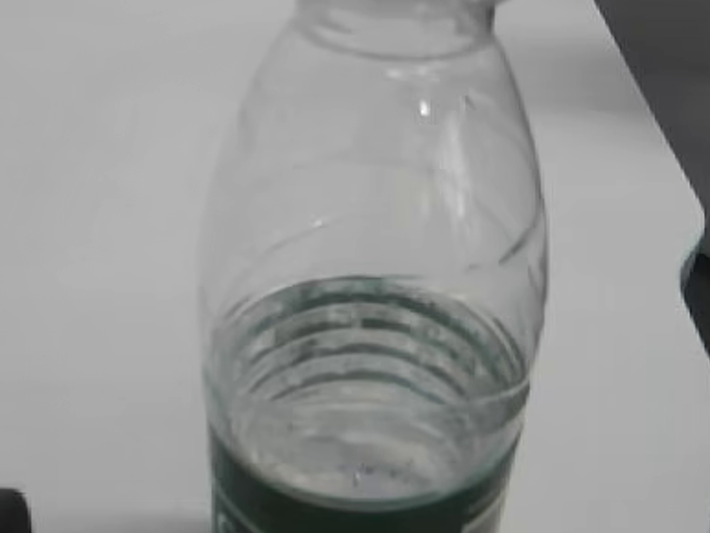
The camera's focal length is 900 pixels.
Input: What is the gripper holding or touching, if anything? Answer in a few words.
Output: Nothing
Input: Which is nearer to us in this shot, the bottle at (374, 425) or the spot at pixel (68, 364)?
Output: The bottle at (374, 425) is the nearer one.
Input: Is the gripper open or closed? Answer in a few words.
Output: It looks open
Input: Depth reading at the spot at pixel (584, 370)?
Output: About 290mm from the camera.
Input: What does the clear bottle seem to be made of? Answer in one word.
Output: Plastic
